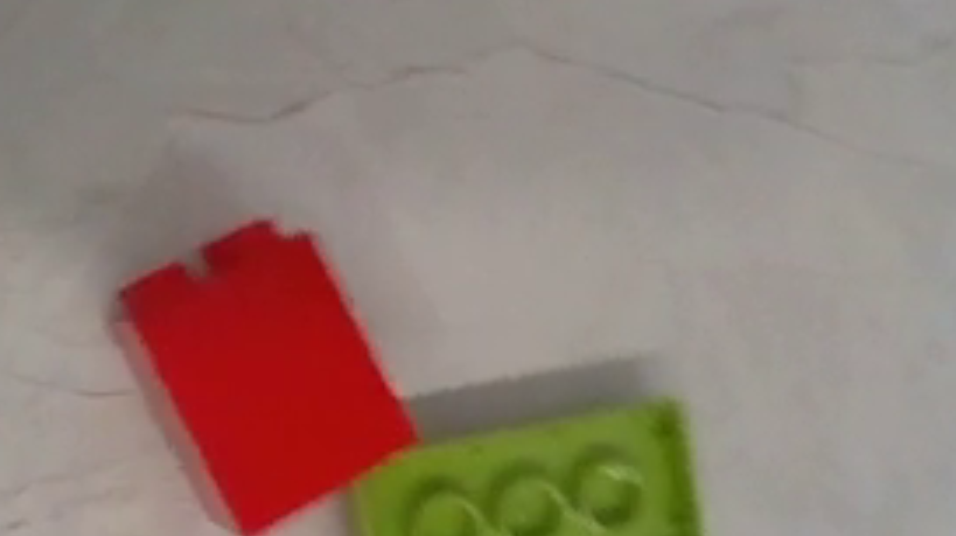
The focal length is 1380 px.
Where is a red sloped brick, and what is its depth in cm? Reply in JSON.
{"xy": [264, 380], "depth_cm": 21.1}
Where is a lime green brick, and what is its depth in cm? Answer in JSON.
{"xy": [534, 509], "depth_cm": 24.6}
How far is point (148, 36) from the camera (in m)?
0.241
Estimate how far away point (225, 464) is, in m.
0.210
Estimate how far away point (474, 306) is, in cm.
25.4
